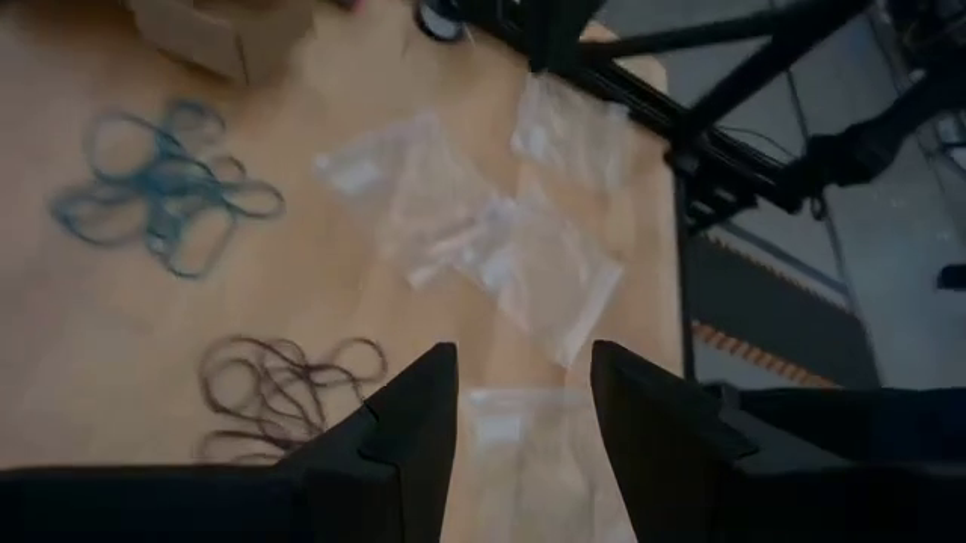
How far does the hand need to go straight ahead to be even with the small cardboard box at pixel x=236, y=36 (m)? 0.326 meters along the approach axis.
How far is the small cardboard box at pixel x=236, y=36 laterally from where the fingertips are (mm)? 209 millimeters to the left, roughly.
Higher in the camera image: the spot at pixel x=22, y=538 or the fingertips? In the camera image, the fingertips appear higher than the spot at pixel x=22, y=538.
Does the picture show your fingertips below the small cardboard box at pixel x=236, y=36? Yes.
